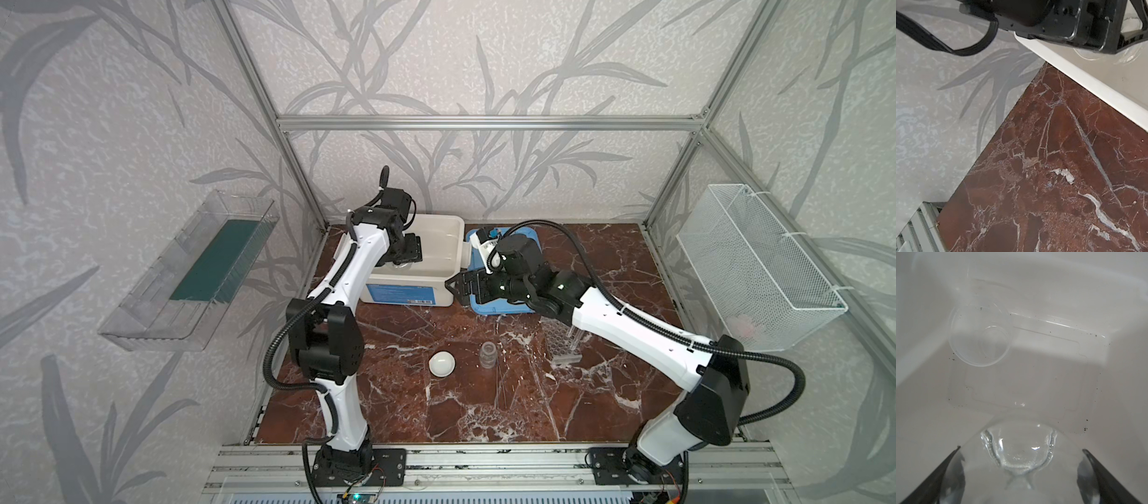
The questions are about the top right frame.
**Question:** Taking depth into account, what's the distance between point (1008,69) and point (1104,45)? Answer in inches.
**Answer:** roughly 19.3 in

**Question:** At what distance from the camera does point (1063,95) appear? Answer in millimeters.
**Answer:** Maybe 534 mm.

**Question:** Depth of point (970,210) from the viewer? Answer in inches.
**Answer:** It's 23.2 in away.

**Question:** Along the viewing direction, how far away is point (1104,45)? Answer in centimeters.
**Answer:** About 18.2 cm.

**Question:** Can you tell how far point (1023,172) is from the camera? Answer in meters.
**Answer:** I'd say 0.530 m.

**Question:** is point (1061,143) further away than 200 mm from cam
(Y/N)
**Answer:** Y

